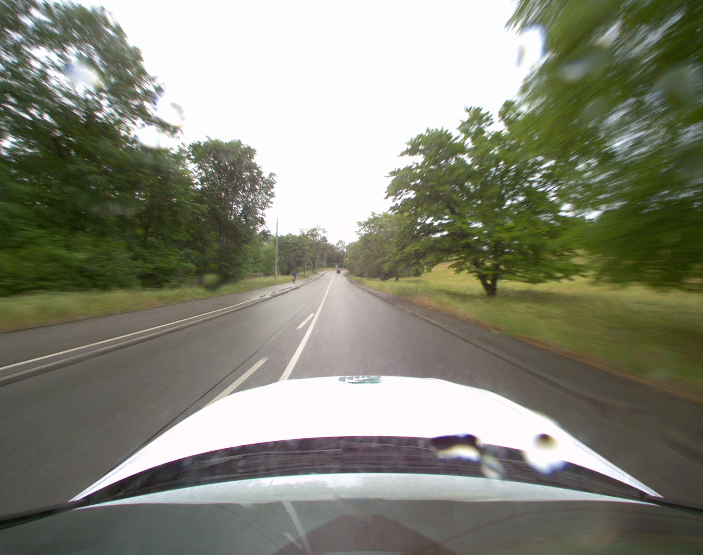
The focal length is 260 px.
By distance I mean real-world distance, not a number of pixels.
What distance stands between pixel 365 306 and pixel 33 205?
53.4ft

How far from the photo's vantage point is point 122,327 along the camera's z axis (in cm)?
732

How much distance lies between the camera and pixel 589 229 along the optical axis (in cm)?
573

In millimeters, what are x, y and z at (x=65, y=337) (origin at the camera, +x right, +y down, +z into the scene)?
(-6672, 1397, 6035)

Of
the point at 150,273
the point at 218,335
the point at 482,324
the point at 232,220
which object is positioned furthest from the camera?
the point at 232,220

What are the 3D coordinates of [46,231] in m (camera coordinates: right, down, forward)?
(-12.93, -1.82, 10.97)

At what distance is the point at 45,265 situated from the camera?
34.7ft

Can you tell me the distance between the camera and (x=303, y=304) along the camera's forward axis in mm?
14629

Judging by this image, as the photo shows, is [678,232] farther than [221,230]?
No

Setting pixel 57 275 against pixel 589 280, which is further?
pixel 57 275

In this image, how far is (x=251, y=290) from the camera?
2209 cm

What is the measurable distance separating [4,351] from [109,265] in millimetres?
9517

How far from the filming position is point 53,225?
40.8 ft

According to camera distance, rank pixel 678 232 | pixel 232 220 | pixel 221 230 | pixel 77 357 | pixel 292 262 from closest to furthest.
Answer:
1. pixel 678 232
2. pixel 77 357
3. pixel 232 220
4. pixel 221 230
5. pixel 292 262

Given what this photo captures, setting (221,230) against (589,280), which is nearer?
(589,280)

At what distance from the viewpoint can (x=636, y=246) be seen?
544cm

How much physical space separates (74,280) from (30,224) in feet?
10.1

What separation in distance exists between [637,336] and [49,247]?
782 inches

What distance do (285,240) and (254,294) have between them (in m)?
43.7

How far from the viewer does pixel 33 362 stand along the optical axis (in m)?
4.57

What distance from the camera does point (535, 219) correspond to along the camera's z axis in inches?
518

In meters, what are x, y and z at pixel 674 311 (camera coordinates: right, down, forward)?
(12.21, 1.33, 10.09)

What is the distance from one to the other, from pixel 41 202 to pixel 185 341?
1324 cm
